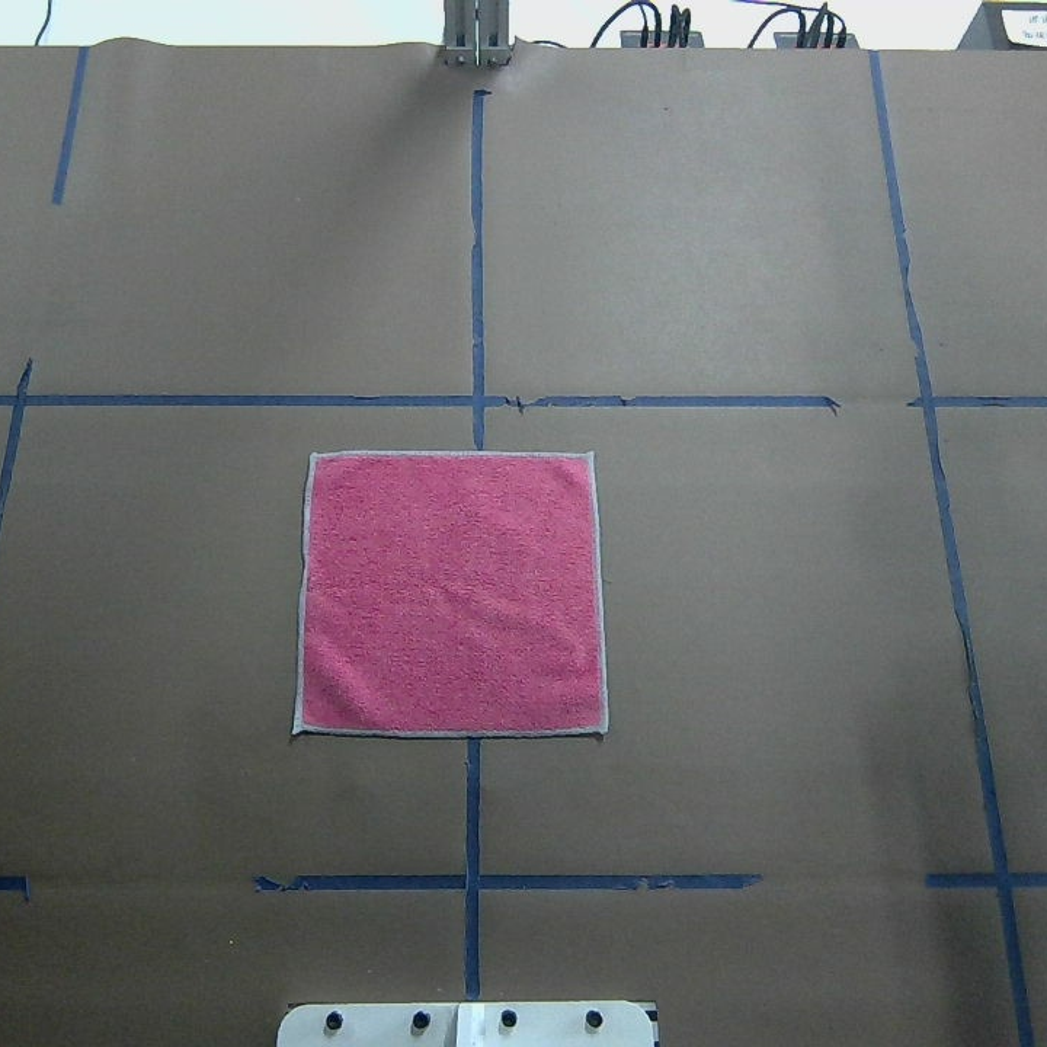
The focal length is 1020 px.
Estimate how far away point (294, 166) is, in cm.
98.4
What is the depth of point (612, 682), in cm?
81.1
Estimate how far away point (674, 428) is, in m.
0.891
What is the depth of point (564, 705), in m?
0.800
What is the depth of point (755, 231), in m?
0.972
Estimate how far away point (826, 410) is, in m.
0.897
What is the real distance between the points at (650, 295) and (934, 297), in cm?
26.1
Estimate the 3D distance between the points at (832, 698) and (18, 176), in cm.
88.5
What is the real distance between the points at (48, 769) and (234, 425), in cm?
31.8
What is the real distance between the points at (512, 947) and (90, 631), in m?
0.414
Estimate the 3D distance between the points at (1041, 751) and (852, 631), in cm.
16.6
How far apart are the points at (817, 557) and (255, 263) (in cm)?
57.0
